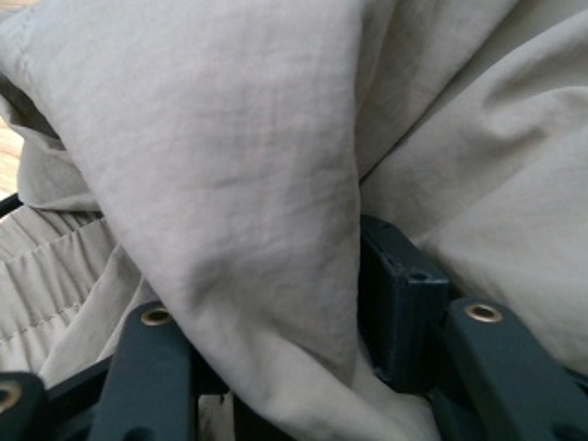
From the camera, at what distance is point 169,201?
0.207 ft

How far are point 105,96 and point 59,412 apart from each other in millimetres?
53

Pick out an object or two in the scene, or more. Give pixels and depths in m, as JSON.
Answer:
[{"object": "garment", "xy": [241, 146], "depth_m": 0.065}]

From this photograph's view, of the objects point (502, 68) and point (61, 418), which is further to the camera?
point (502, 68)

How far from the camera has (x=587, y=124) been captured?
3.66 inches

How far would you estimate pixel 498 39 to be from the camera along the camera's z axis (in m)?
0.100

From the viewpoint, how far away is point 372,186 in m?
0.114

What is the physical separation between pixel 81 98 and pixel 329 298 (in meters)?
0.059

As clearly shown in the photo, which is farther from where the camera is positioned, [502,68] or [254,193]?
[502,68]

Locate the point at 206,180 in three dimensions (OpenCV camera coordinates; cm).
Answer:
(-1.4, -0.6, 6.3)

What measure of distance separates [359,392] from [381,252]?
27 mm

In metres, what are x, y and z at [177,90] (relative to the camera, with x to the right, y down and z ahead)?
(-0.019, -0.021, 0.063)

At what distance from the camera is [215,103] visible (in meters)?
0.063

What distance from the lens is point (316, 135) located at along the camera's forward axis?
6.6cm

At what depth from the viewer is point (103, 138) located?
0.067m

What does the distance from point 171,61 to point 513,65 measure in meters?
0.078

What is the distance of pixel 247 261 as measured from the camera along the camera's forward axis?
0.065 meters
